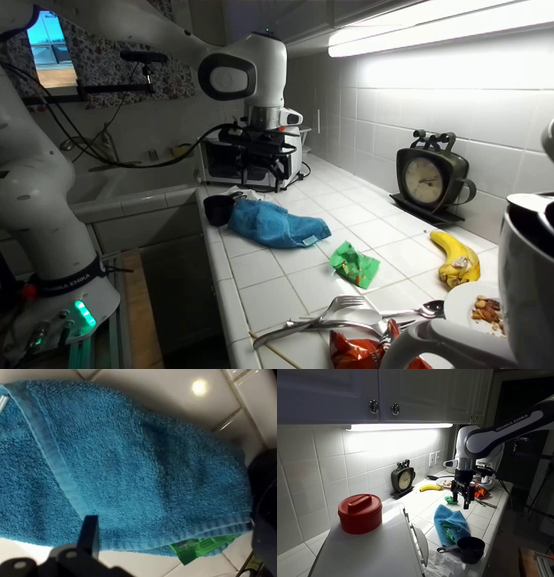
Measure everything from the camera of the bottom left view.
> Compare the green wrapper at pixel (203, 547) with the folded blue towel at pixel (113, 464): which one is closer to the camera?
The folded blue towel.
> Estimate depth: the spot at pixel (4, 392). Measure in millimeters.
214 mm.
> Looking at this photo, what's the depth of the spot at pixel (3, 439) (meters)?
0.220 m.
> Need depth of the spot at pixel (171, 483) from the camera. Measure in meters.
0.242 m.
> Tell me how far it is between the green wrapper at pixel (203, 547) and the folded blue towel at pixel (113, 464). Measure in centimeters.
11.7 cm.
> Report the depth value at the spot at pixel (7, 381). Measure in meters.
0.232 m.
